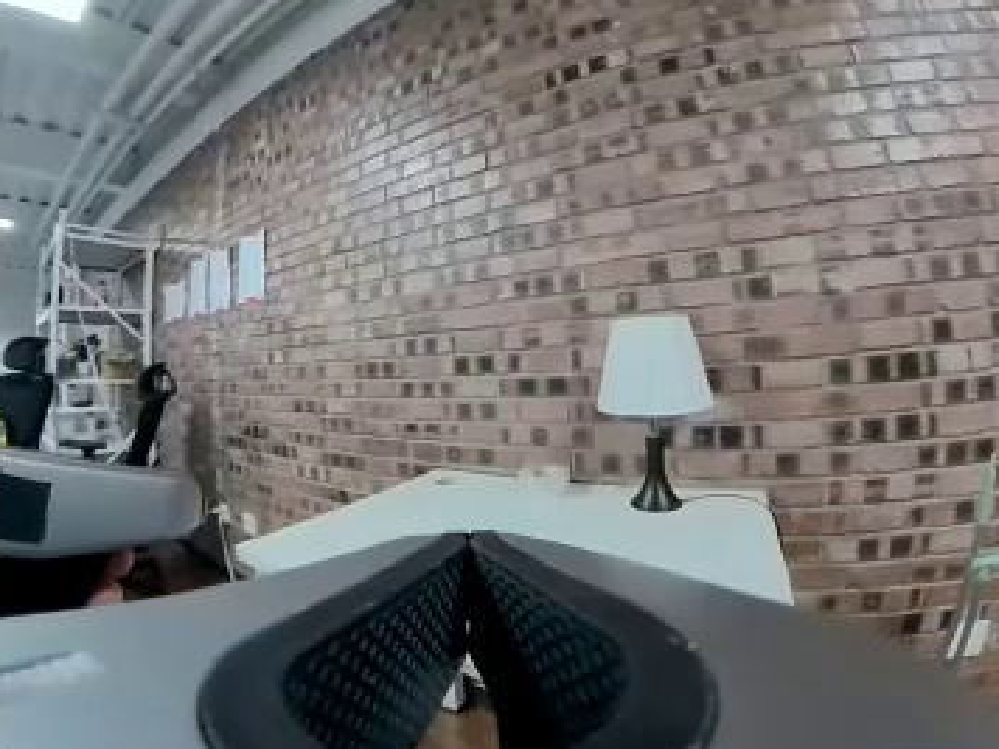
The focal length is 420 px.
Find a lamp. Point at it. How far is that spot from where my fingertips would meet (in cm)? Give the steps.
Where the fingertips would meet: at (440, 526), depth: about 10.7 cm
Lamp: at (652, 374), depth: about 66.4 cm
Ahead = object depth - fingertip depth = 66.4 - 10.7 = 55.7 cm
Right of the fingertips: about 31.4 cm
Down from the fingertips: about 2.4 cm
Distance = sqrt(ahead^2 + right^2 + down^2) = sqrt(55.7^2 + 31.4^2 + 2.4^2) = 64.0 cm
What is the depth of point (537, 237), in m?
1.001
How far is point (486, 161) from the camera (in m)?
1.089
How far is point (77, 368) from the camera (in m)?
2.106
